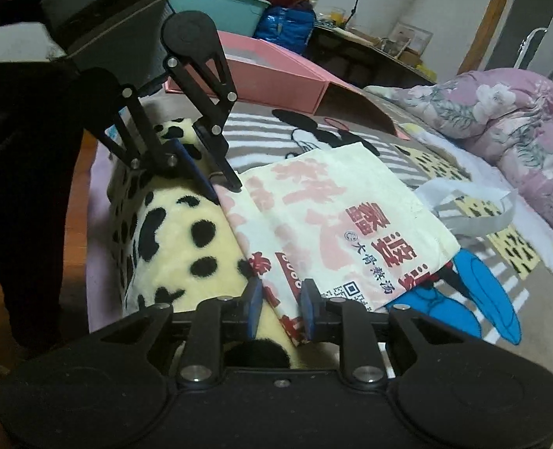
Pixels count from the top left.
Which is at less depth: the surface at [122, 196] or the surface at [458, 282]? -> the surface at [458, 282]
Where along the depth axis is the surface at [316, 363], counting from the camera? -> approximately 13.3 centimeters
Can you tell how far the surface at [501, 268] is from the camera? -> approximately 27.1 centimeters
Of the surface at [162, 398] and the surface at [419, 13], which lies nearer to the camera? -> the surface at [162, 398]
The surface at [496, 153] — depth? -> approximately 81.4 centimeters
Could you work out the distance between the surface at [122, 196] and the surface at [501, 268]? -> approximately 43.8 centimeters
How much distance lies between the surface at [496, 153] and the surface at [419, 13], point to point? -> approximately 175.2 centimeters
